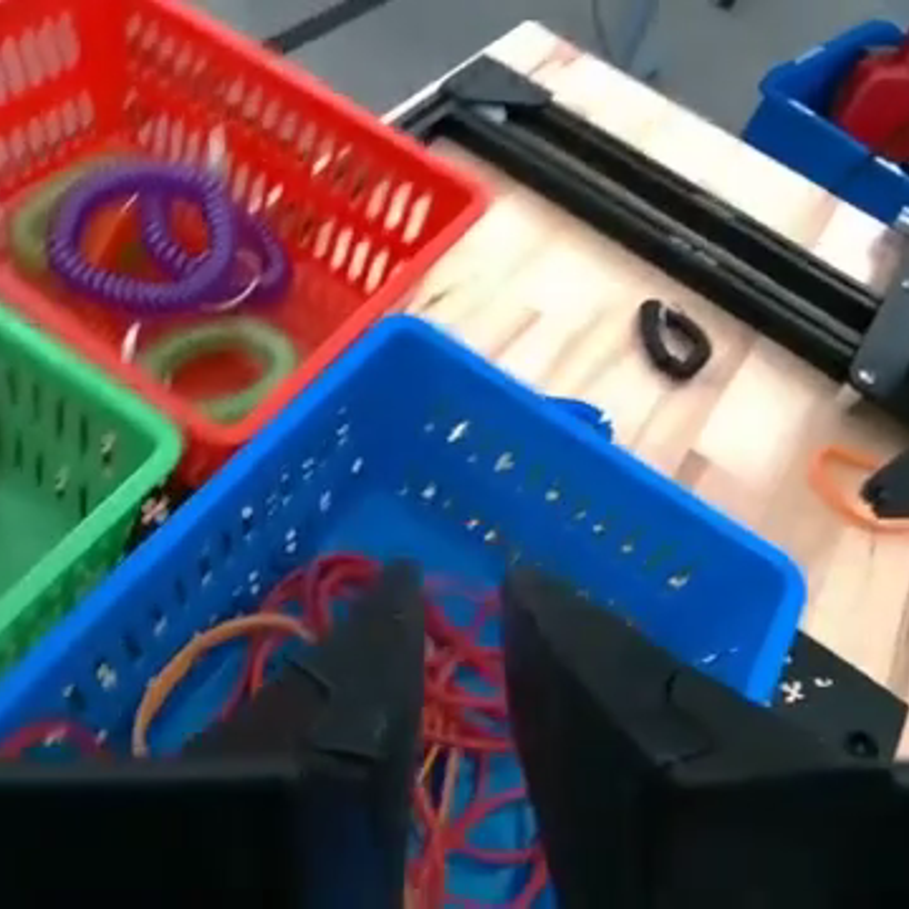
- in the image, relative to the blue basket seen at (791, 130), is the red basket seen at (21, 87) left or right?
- Left.
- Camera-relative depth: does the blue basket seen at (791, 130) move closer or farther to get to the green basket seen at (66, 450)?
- Closer.
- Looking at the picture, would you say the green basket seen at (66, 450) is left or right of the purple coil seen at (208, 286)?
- Left.
